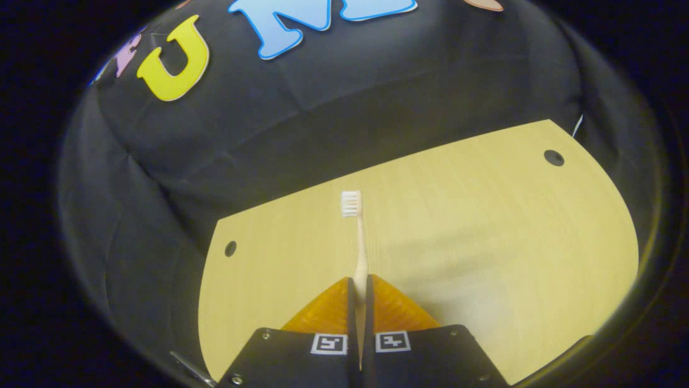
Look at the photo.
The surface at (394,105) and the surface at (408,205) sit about 250 millimetres from each other.
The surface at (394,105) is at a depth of 395 millimetres.
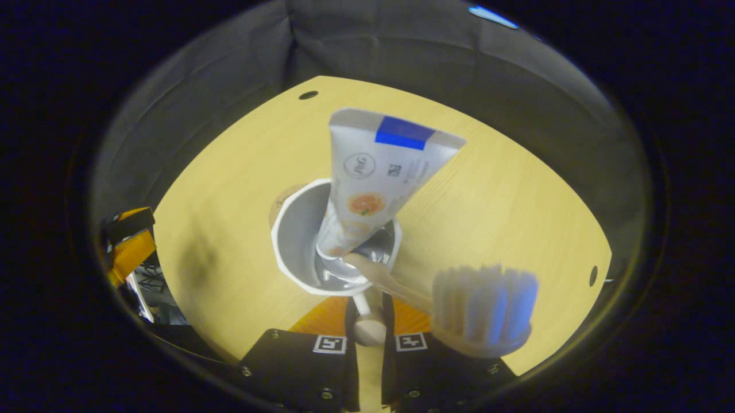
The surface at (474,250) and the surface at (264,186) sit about 404 millimetres from each other.
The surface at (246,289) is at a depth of 240 millimetres.
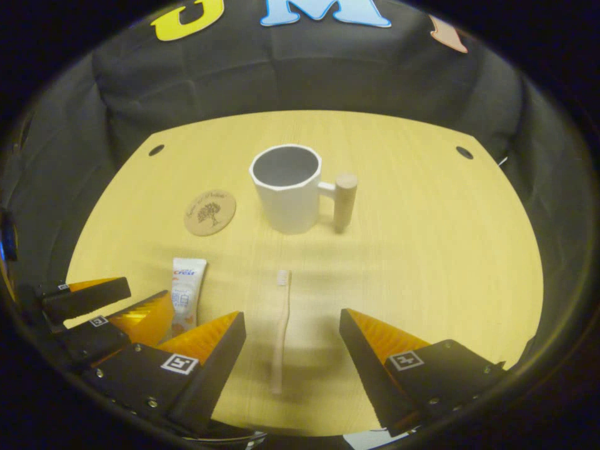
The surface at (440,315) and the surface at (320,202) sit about 235 millimetres from each other.
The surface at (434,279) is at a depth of 203 millimetres.
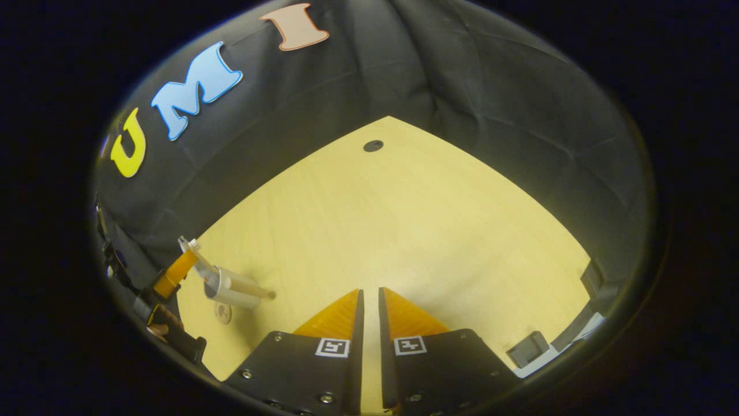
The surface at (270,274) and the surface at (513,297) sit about 447 millimetres from each other.
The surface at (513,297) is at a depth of 187 millimetres.
